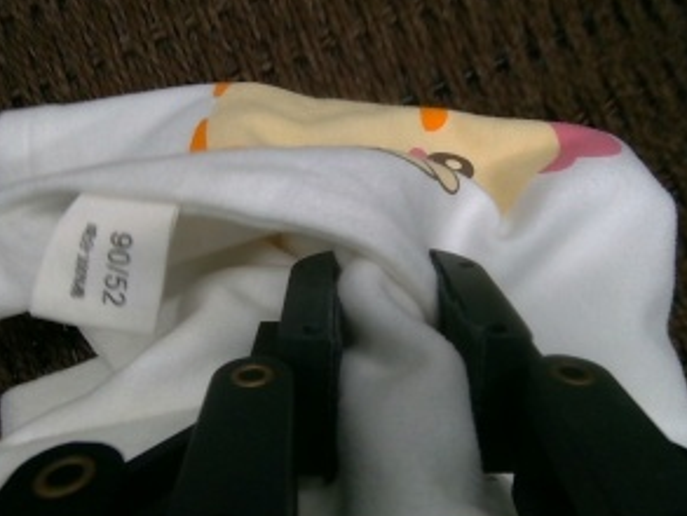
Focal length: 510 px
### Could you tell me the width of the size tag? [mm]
Around 25 mm, I'd say.

